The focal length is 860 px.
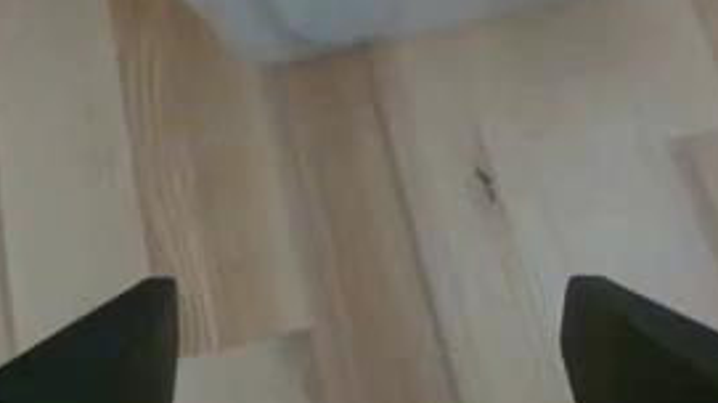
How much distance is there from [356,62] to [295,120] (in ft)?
0.086

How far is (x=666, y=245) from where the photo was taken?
244 millimetres

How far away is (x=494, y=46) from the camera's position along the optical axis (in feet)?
0.862

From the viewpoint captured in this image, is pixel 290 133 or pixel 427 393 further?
pixel 290 133

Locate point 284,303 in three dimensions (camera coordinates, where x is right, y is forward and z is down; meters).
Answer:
(-0.022, 0.248, 0.029)

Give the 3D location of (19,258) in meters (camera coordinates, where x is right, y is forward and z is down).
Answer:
(-0.104, 0.257, 0.017)

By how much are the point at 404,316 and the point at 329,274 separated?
0.079 feet

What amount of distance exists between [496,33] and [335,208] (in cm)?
7.3

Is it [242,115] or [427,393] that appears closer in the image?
[427,393]

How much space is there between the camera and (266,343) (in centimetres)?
24.6

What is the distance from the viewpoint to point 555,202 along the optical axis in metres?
0.249

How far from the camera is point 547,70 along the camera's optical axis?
26.0 centimetres

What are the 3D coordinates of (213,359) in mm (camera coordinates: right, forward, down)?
(-42, 246, 45)

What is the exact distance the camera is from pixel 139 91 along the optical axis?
0.269 m

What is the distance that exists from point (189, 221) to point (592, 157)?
0.119 m

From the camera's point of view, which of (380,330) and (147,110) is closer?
(380,330)

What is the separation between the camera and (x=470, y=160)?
254mm

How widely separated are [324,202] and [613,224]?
0.081 meters

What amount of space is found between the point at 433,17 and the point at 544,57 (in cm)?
3.6

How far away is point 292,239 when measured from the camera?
25.2cm

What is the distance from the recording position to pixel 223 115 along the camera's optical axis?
26.4cm
